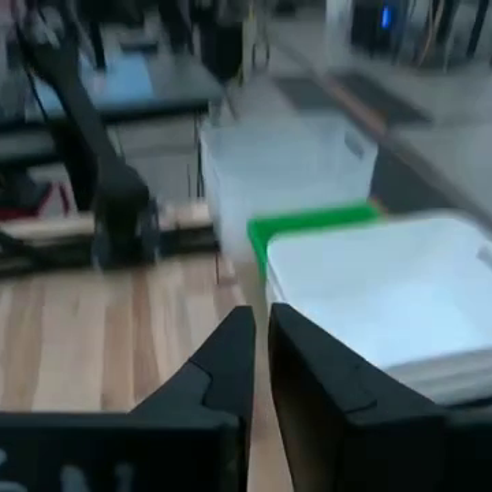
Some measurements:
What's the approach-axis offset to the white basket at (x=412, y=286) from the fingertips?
26.9 cm
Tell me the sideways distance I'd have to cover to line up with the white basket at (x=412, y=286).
16.5 cm to the right
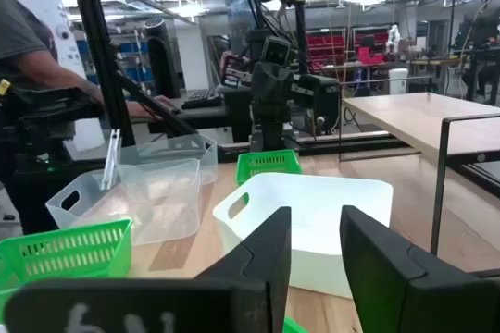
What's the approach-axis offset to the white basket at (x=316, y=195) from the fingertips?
28.3 cm
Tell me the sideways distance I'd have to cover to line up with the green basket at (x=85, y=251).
26.4 cm to the left
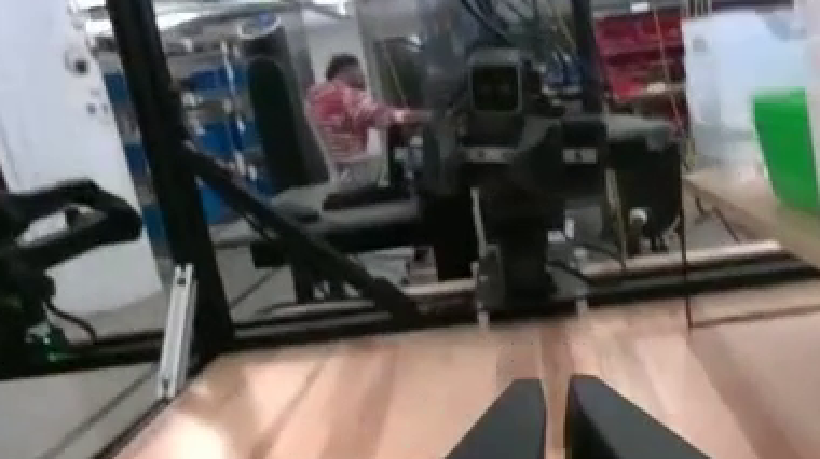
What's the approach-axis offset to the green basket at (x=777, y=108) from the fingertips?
36.1 cm
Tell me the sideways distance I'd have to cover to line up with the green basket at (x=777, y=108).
17.4 cm to the right
